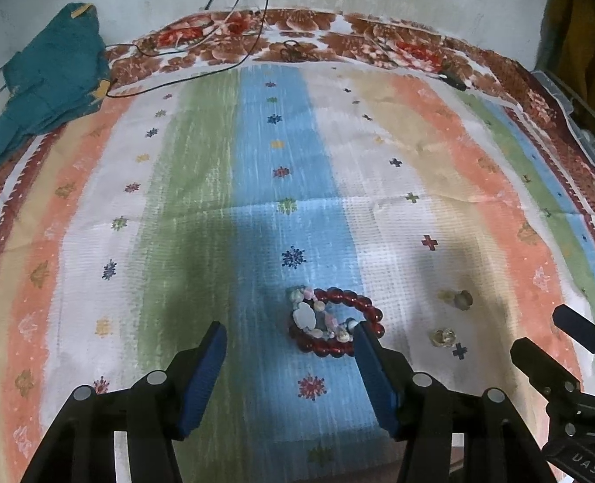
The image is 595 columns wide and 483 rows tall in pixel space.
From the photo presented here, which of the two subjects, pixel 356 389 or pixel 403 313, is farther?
pixel 403 313

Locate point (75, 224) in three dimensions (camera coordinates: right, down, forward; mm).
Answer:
(-273, -28, 248)

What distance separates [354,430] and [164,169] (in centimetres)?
34.5

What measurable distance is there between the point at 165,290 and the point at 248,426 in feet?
0.448

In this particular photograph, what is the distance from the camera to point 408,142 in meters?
0.354

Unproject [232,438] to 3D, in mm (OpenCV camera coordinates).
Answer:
(-47, 144, 154)

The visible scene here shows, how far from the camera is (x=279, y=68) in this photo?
1.545ft

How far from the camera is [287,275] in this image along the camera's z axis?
0.768 ft

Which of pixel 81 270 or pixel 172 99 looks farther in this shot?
pixel 172 99

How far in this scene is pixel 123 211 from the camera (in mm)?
261

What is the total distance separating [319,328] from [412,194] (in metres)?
0.190

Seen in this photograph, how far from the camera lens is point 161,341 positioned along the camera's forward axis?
0.626 ft

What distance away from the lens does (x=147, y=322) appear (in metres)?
0.198

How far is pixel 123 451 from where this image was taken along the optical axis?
0.131 metres

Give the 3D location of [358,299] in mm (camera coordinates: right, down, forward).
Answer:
(52, 49, 223)

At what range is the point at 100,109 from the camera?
0.402 metres

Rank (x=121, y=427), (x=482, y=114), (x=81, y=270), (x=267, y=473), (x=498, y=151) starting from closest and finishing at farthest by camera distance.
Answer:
1. (x=121, y=427)
2. (x=267, y=473)
3. (x=81, y=270)
4. (x=498, y=151)
5. (x=482, y=114)

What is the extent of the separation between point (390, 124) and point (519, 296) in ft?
1.008

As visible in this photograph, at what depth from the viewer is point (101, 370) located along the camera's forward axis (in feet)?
0.550

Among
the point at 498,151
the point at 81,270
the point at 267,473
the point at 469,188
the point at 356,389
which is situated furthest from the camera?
the point at 498,151

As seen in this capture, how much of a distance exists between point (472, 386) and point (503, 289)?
0.399 feet

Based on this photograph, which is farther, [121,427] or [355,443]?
[355,443]

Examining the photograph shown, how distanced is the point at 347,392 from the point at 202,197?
238 millimetres
